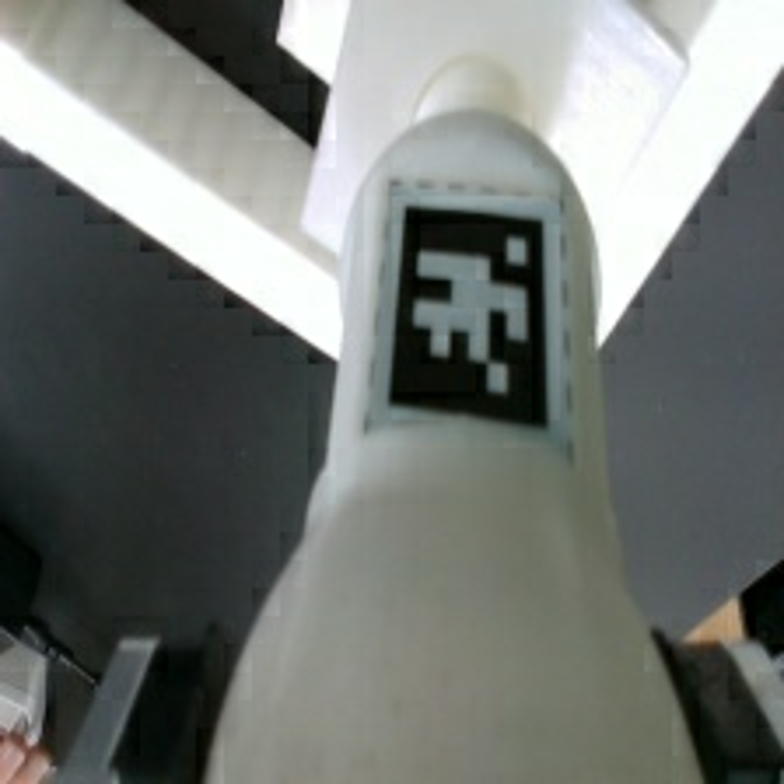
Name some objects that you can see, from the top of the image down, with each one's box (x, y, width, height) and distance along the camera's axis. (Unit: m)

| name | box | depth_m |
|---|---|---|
| white plastic frame | [280, 0, 504, 340] | 0.128 |
| white plastic frame | [0, 0, 343, 357] | 0.158 |

